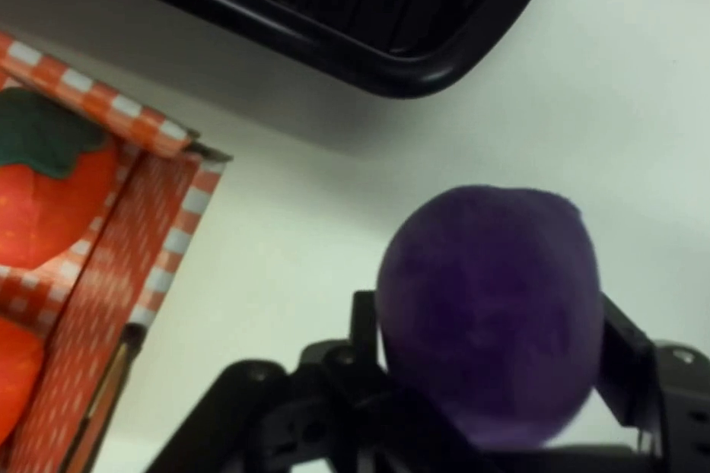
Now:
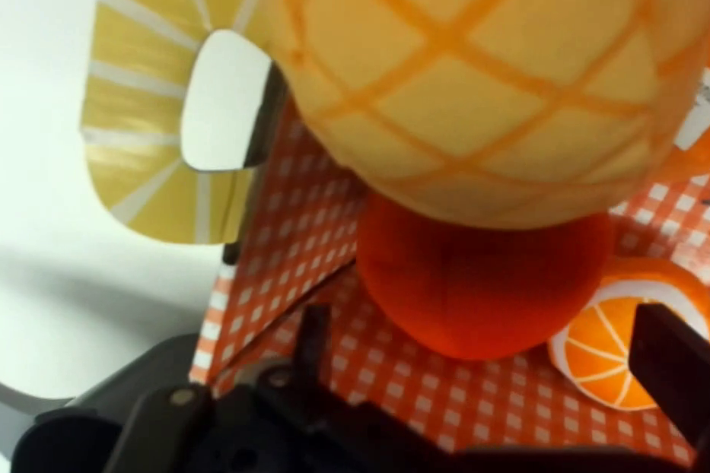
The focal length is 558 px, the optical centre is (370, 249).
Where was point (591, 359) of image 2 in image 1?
out of view
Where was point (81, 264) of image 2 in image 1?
out of view
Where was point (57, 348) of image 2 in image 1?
out of view
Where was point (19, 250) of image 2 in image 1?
out of view
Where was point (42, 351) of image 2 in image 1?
out of view
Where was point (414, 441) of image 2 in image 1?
on the gripper
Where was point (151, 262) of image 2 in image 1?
out of view
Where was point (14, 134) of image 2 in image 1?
out of view
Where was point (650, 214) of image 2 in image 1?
out of view
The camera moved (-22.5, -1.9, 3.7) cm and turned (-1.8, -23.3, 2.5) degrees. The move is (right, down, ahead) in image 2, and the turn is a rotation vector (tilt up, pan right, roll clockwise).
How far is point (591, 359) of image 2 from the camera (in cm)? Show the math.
Match in image 1: out of view, so can't triangulate
Depth ≈ 19.7 cm
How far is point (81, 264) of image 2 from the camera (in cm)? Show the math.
Match in image 1: out of view, so can't triangulate
Depth ≈ 28.4 cm
